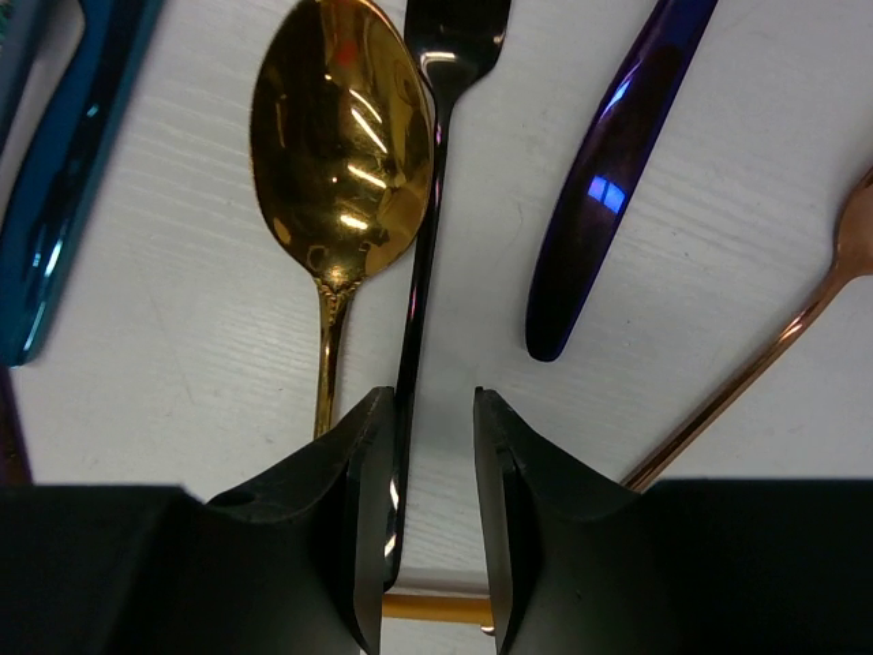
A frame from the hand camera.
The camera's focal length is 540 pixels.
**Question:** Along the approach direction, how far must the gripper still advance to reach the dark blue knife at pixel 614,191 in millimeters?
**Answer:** 29 millimeters

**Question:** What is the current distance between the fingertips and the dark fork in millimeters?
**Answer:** 45 millimeters

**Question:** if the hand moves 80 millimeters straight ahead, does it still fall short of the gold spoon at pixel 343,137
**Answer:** No

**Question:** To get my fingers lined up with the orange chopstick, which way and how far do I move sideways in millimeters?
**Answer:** 1 millimeter to the right

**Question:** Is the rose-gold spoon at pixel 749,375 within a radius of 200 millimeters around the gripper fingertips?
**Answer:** Yes

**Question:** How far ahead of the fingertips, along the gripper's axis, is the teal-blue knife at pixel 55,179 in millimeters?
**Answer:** 32 millimeters

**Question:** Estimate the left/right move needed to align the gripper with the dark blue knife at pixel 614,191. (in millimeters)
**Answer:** 45 millimeters to the right

